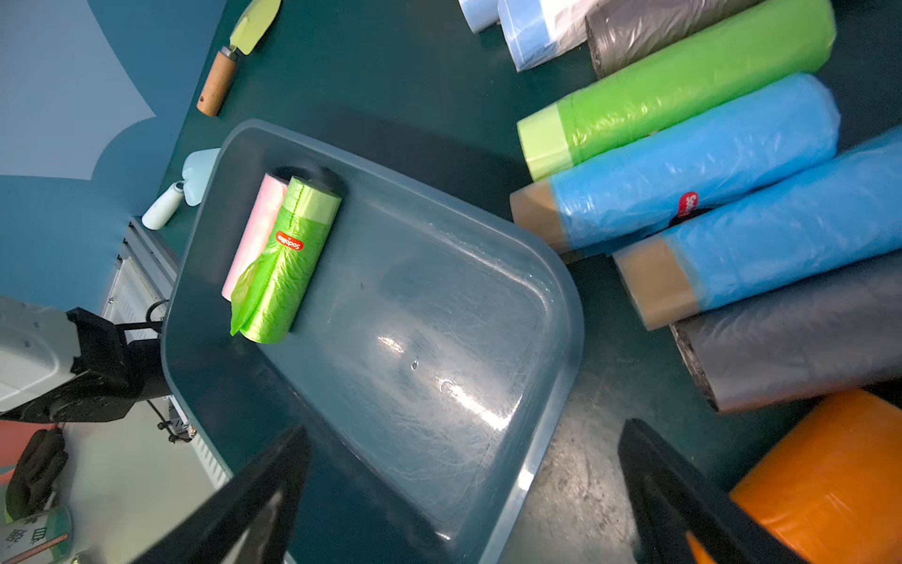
To spot the orange roll @ <822, 492> near the beginning of an edge-to-edge sweep of the photo, should the sweep begin at the left or right edge? Answer: right
Suppose the pink roll @ <274, 189> is slid to the right in the camera's view while the gripper stays still. Relative to the gripper, is the pink roll @ <274, 189> moving toward it or away from it? Answer: toward it
Making a two-panel strip of the pink roll @ <274, 189> and the green roll @ <775, 40> arranged as they are in the photo, which panel goes on the right, the green roll @ <775, 40> or the pink roll @ <274, 189>? Answer: the green roll
If the pink roll @ <274, 189> were put where the green roll @ <775, 40> is and the green roll @ <775, 40> where the pink roll @ <274, 189> is, would the green roll @ <775, 40> be moving away from the camera? Answer: yes
With 12 o'clock as straight ahead, which is closer to the direction of the green roll @ <775, 40> for a viewer in front of the camera looking back at it: 9 o'clock or 3 o'clock? Answer: 9 o'clock
